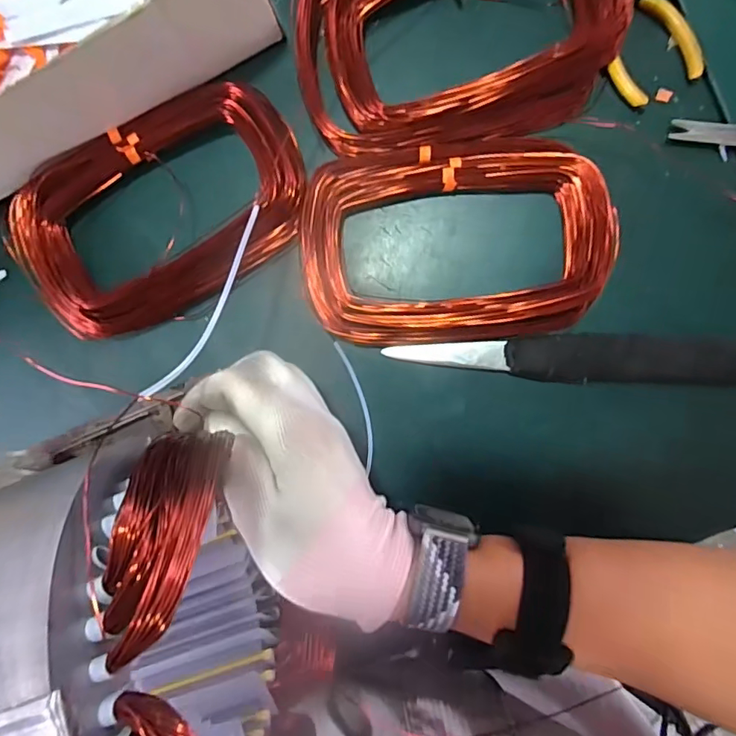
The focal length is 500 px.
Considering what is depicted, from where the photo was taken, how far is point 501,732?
0.879 feet

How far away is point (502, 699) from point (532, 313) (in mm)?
227

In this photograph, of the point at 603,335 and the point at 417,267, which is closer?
the point at 603,335

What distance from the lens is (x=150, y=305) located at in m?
0.324

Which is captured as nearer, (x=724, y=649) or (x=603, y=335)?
(x=724, y=649)

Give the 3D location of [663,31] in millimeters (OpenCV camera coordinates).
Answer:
(171, -195, 291)

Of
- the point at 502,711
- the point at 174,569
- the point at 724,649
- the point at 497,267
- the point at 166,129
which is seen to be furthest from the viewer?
the point at 497,267

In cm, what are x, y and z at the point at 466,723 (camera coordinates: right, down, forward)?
(5.4, 19.5, 27.5)

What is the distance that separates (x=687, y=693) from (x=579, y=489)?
0.107 m

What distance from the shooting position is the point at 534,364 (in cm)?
29.7

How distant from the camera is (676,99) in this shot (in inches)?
11.50

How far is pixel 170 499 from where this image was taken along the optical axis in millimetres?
163

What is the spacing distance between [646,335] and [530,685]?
260mm

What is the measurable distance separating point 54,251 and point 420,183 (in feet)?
0.767

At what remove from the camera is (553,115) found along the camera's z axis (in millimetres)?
298

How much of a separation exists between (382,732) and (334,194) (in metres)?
0.313

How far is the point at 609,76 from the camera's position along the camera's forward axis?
0.957 ft

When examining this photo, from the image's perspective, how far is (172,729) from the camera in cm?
13.6

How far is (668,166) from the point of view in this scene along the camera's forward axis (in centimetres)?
29.4

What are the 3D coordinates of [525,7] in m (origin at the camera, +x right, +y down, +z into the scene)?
(0.092, -0.211, 0.295)

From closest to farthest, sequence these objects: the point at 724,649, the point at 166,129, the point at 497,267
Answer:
the point at 724,649, the point at 166,129, the point at 497,267

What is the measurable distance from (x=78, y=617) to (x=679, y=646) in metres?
0.252
